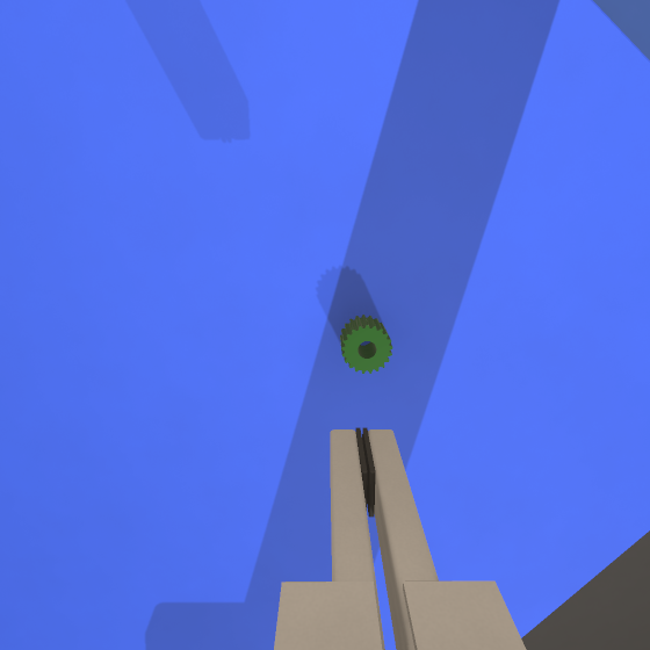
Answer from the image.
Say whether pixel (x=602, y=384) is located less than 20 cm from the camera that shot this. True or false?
False.
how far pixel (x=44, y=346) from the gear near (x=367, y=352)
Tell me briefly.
19.4 cm or so.
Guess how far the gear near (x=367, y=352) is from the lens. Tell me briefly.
Roughly 23.9 cm.
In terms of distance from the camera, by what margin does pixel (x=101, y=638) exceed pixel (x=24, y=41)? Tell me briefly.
10.6 cm behind.
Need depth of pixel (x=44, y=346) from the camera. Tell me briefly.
Depth: 25.1 cm.
